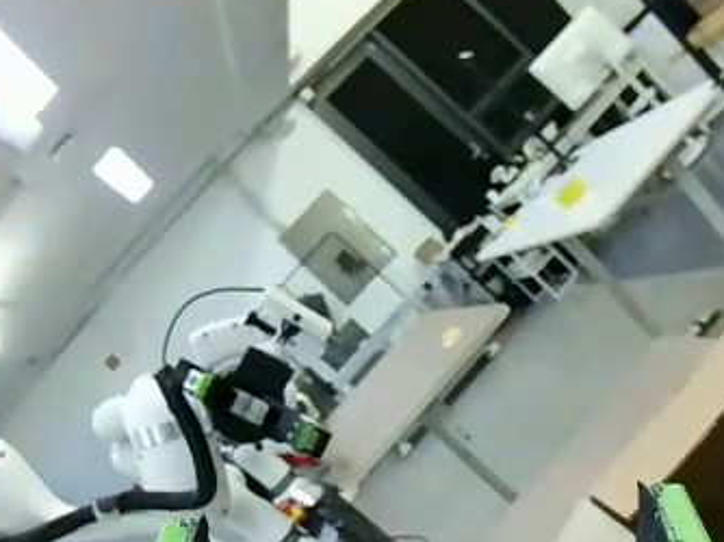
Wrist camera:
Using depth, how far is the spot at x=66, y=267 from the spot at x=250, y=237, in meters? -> 1.34 m.
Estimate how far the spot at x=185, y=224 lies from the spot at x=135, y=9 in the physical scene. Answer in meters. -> 2.37 m.
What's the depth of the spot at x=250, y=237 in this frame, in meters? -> 5.12 m.
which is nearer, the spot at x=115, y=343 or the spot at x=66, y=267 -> The spot at x=66, y=267.
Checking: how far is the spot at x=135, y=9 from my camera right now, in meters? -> 2.82 m.
